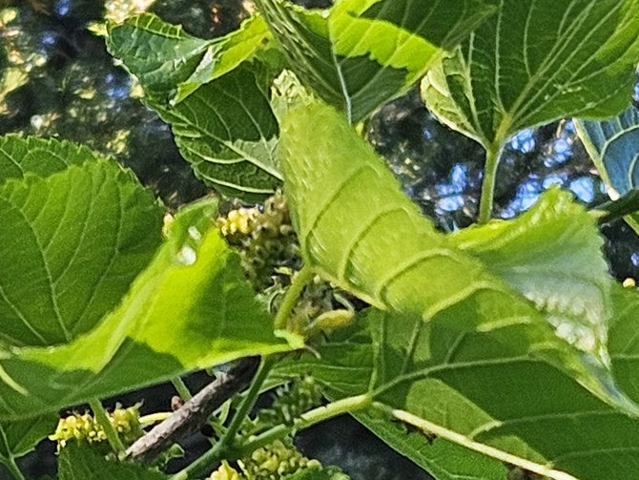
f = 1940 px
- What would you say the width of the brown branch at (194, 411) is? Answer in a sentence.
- Edge to edge, the brown branch at (194, 411) spans 0.005 m.
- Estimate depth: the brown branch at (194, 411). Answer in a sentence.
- Relative to the camera, the brown branch at (194, 411) sits at a depth of 0.355 m.
